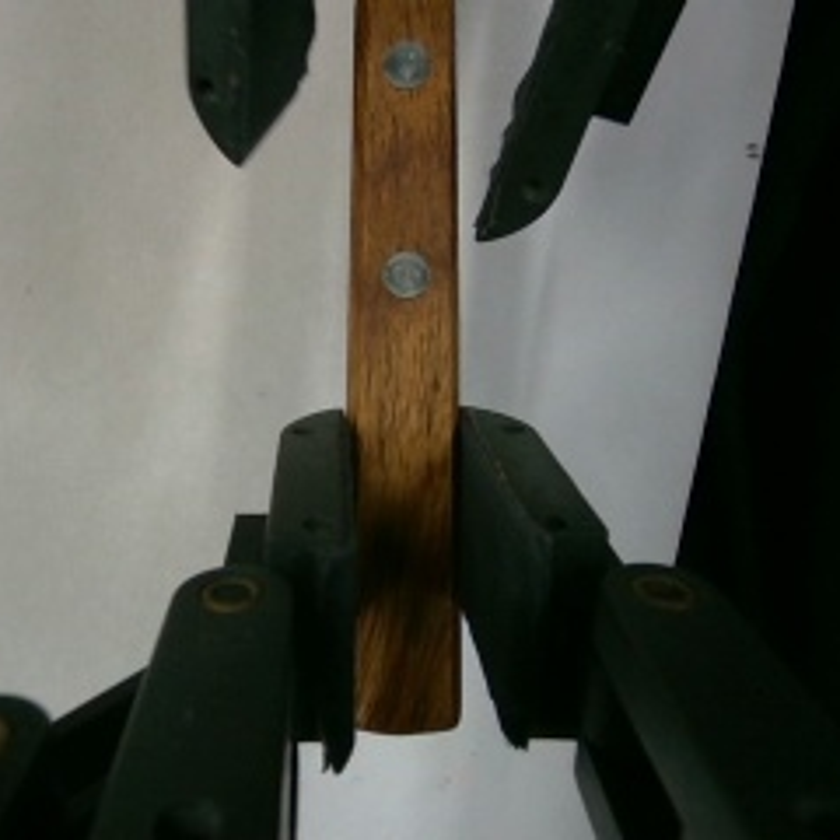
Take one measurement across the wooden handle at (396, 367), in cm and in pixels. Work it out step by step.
True size ≈ 1.2 cm
Opposite edges: (348, 367), (456, 367)
Size in the image = 456 − 348 = 108 px
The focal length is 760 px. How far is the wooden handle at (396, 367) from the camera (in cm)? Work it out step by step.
Depth = focal length × true size ÷ size in the image = 760 × 1.2 ÷ 108 = 8.4 cm
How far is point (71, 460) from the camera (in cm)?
16.5
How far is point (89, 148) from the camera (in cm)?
16.2
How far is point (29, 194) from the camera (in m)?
0.164
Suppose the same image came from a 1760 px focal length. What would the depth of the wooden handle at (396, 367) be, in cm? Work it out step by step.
Depth = focal length × true size ÷ size in the image = 1760 × 1.2 ÷ 108 = 19.6 cm
